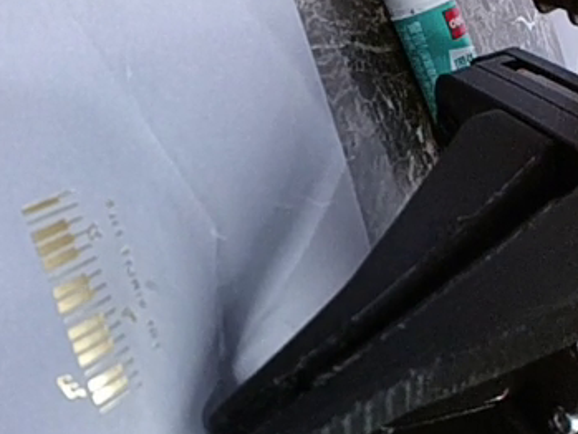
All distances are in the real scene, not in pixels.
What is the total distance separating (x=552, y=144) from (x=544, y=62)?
0.138ft

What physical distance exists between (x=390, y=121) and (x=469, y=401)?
92mm

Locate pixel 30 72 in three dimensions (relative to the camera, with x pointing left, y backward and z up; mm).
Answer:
(38, -78, 23)

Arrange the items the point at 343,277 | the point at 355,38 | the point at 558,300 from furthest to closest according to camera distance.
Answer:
the point at 355,38
the point at 343,277
the point at 558,300

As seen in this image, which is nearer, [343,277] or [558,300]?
[558,300]

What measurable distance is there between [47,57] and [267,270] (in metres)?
0.060

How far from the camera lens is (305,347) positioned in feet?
0.298

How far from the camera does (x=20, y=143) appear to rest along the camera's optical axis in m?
0.076

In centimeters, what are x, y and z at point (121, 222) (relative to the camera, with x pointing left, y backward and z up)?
(2.7, -8.8, -0.1)

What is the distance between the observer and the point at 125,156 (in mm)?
91

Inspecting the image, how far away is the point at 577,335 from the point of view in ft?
0.251

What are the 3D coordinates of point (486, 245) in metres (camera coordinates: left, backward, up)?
(-0.034, -0.094, -0.004)

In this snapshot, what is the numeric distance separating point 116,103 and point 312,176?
0.181ft

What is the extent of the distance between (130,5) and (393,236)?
62 millimetres

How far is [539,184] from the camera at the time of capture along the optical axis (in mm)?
95

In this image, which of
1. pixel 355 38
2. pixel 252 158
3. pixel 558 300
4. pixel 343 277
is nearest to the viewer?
pixel 558 300

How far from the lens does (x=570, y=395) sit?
0.093 meters

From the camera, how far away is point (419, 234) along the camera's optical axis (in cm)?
9.4

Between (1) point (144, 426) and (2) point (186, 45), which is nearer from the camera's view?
(1) point (144, 426)

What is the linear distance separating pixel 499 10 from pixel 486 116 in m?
0.269

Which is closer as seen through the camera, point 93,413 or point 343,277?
point 93,413

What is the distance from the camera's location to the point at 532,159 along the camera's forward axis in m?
0.092

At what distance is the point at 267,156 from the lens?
121mm
